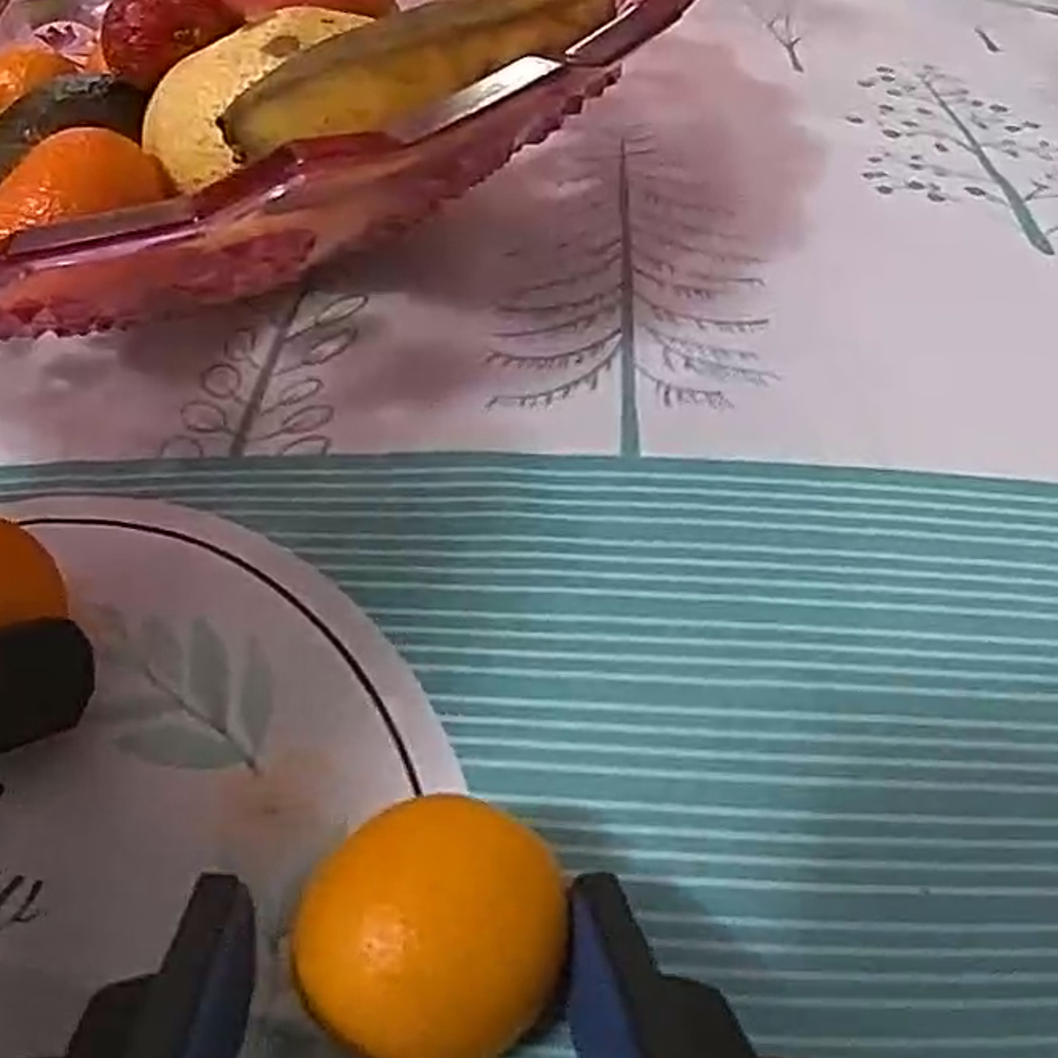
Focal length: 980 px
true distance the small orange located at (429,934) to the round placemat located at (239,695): 0.071 metres
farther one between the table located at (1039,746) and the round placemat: the round placemat
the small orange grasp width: 0.032 metres
